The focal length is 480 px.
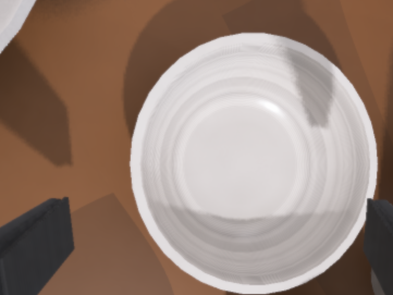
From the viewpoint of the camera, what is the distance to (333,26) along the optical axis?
0.659ft

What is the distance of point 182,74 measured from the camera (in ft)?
0.527

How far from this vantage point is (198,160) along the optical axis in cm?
18.2

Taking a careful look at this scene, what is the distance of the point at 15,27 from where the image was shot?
143 mm

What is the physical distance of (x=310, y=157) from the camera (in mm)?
188

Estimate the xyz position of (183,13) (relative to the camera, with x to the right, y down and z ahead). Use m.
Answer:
(-0.005, -0.051, 0.188)

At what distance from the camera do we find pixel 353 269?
19.7 cm

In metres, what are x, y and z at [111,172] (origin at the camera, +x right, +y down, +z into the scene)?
(-0.031, 0.009, 0.180)

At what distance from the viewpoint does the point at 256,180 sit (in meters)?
0.186

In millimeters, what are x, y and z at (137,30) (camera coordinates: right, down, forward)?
(-21, -43, 184)

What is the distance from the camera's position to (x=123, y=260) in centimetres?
17.9

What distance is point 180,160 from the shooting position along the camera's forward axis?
0.180 meters
